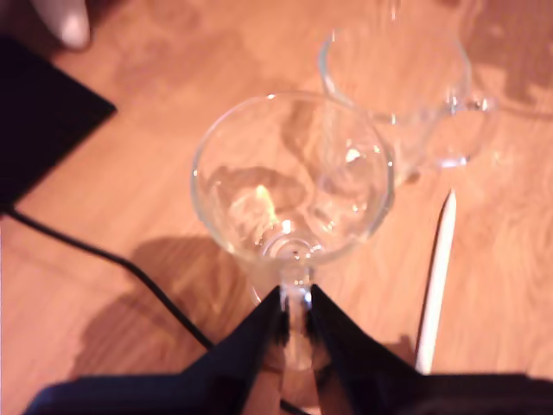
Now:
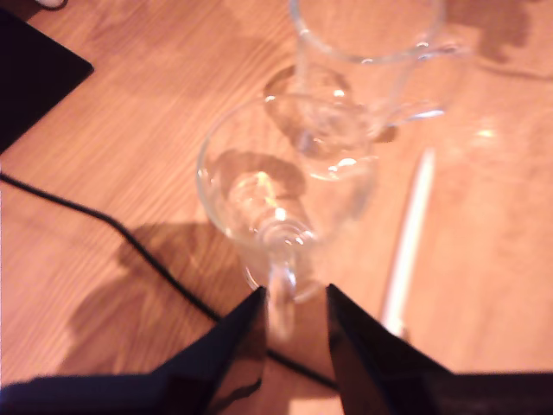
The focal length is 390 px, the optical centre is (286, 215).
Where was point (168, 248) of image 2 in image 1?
[190, 294]
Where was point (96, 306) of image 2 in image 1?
[117, 355]
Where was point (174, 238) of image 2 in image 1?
[195, 283]
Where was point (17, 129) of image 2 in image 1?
[41, 170]
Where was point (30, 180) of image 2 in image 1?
[53, 222]
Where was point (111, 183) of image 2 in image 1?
[134, 226]
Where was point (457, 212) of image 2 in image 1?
[485, 257]
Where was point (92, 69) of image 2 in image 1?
[116, 110]
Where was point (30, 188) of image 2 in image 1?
[53, 230]
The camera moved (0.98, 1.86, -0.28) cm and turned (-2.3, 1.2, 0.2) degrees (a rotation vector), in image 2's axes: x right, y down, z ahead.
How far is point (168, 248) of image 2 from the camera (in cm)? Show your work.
Same point in image 1: (190, 294)
Lens distortion: small
With the camera's turn undone = (190, 294) rotated by (2.3, -1.2, -0.2) degrees = (182, 279)
Shift in y = 279 - 248 = 31 px
Pixels from centre = 279 - 215 = 64 px
Depth = (focal length * move down - pixels from centre * move ahead) / shift = (390 * 1.86 - 64 * (-0.28)) / 31 = (725.4 - (-17.92)) / 31 = 743.32 / 31 = 24.0 cm
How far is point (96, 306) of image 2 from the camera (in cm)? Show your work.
Same point in image 1: (117, 355)
Lens distortion: small
With the camera's turn undone = (117, 355) rotated by (2.3, -1.2, -0.2) degrees = (110, 339)
Shift in y = 339 - 306 = 33 px
Pixels from centre = 339 - 215 = 124 px
Depth = (focal length * move down - pixels from centre * move ahead) / shift = (390 * 1.86 - 124 * (-0.28)) / 33 = (725.4 - (-34.72)) / 33 = 760.12 / 33 = 23.0 cm
